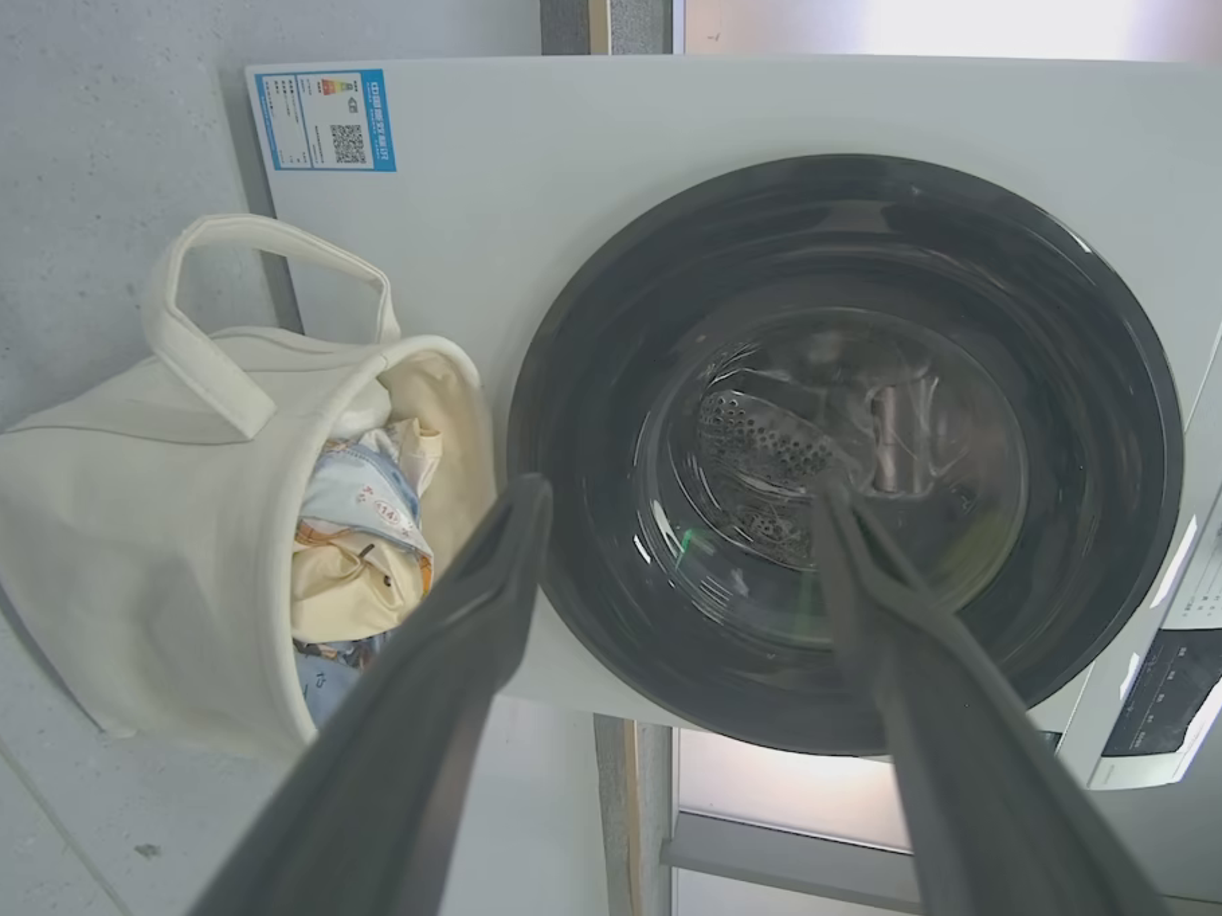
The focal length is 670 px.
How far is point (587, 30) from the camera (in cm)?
100.0
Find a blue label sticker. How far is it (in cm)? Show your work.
Pixel: (322, 108)
Opposite edges: (324, 71), (326, 169)
Span in pixels = sqrt((326 - 324)^2 + (169 - 71)^2) = 98 px
Physical span ≈ 6.7 cm
Distance = focal length * physical span / span in pixels = 670 * 6.7 / 98 = 45.8 cm
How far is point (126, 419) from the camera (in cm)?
36.1
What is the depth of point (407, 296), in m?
0.522
